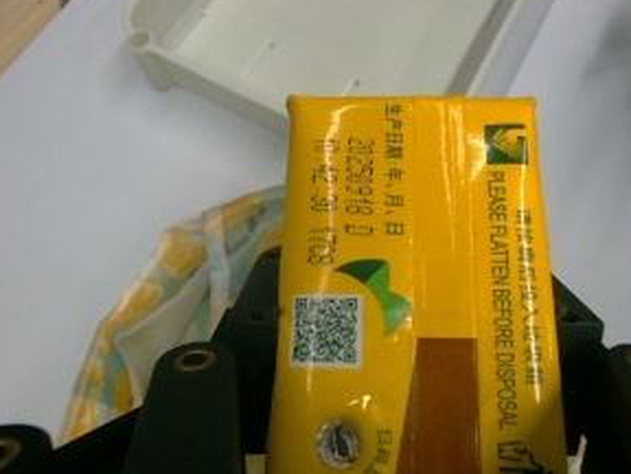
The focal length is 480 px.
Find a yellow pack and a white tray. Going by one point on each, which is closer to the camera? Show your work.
Yellow pack: at (417, 420), depth ≈ 7.3 cm
White tray: at (246, 44), depth ≈ 31.2 cm
Depths: 7.3 < 31.2
Closer to the camera: yellow pack
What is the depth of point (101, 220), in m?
0.276
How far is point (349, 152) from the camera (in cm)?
8.4
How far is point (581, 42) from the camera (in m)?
0.309
